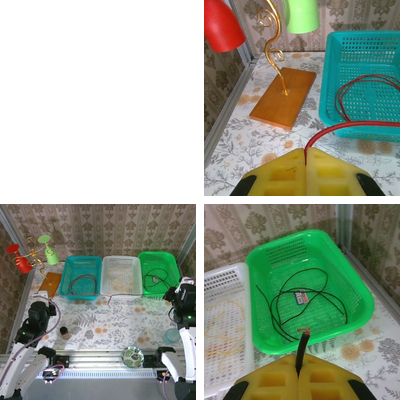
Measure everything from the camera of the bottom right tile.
Depth to the spot at (245, 274), please. Use cm.
The spot at (245, 274) has a depth from the camera of 43.3 cm.
How much depth separates the spot at (247, 362) from the spot at (220, 352)? Use cm.
The additional distance from the camera to the spot at (220, 352), beyond the spot at (247, 362), is 11.5 cm.
How far back from the lens is the spot at (270, 241)? Use cm.
Measured from the camera, the spot at (270, 241) is 51.8 cm away.
Which has more distance from the camera: the spot at (370, 322) or the spot at (372, 383)?
Measured from the camera, the farther of the spot at (372, 383) and the spot at (370, 322) is the spot at (370, 322).
I'd like the distance from the camera to the spot at (285, 290). Use cm.
The spot at (285, 290) lies at roughly 50.9 cm from the camera.
Roughly how far is the spot at (270, 241) from the spot at (285, 290) in the actual scene? Use cm.
The spot at (285, 290) lies at a distance from the spot at (270, 241) of about 16.8 cm.
The spot at (247, 362) from the spot at (220, 352), distance? Use cm.
The straight-line distance between the spot at (247, 362) and the spot at (220, 352) is 16.1 cm.
